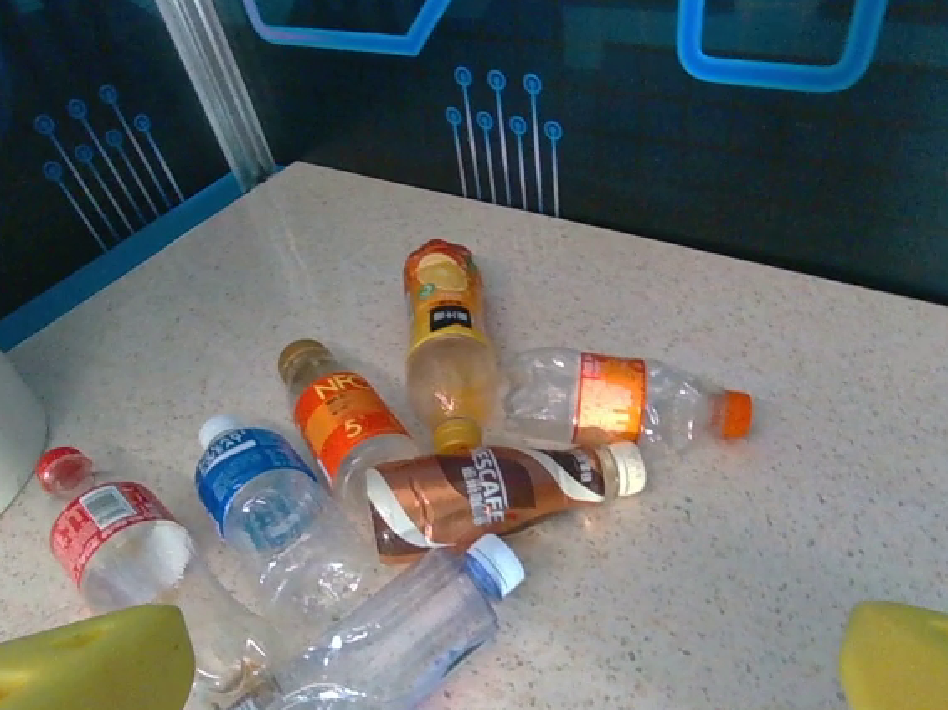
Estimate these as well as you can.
For a vector drawn from the orange juice bottle seen at (451, 354) to the orange label seen at (610, 402) in image coordinates, does its horizontal component point left or right?
A: right
B: left
-> A
To switch this shot from landscape to portrait, suppose you rotate it a quarter turn to the right, clockwise. Would the orange label seen at (610, 402) then sit above or below the orange juice bottle seen at (451, 354)?
A: above
B: below
-> B
